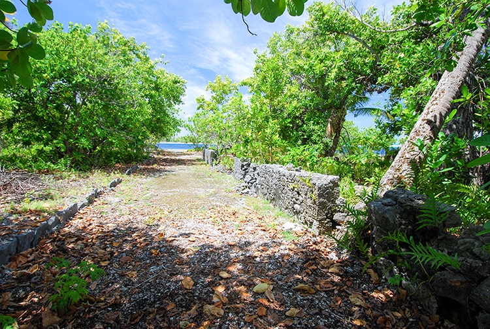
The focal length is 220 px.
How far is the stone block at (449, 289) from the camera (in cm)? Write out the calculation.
Edge pixels: (431, 278), (470, 292)
Actual size ≈ 36.2 cm
Size in pixels = √((470 − 431)² + (292 − 278)²) = 41 px
Depth = focal length × actual size ÷ size in pixels = 220 × 36.2 ÷ 41 = 194.2 cm
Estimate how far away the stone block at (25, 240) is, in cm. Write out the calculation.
Edge pixels: (35, 231), (17, 252)
Actual size ≈ 38.6 cm
Size in pixels = √((35 − 17)² + (252 − 231)²) = 28 px
Depth = focal length × actual size ÷ size in pixels = 220 × 38.6 ÷ 28 = 303.3 cm
